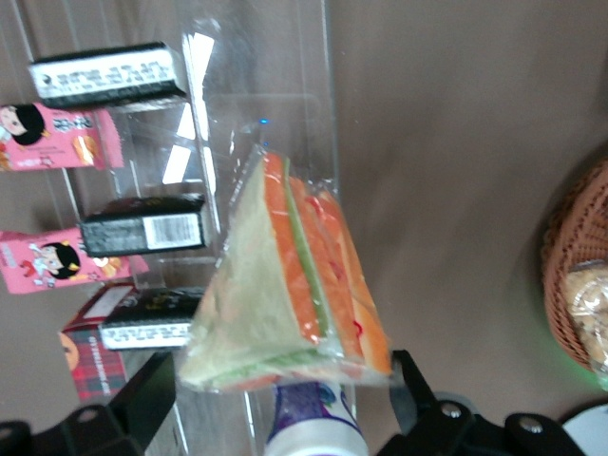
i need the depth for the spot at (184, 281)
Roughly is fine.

379 mm

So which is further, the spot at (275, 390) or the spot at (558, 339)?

the spot at (558, 339)

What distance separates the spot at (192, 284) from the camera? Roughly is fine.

382 mm

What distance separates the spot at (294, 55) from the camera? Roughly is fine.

330 mm

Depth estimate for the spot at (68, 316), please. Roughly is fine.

395 mm

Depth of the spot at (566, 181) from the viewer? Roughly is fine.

382 mm

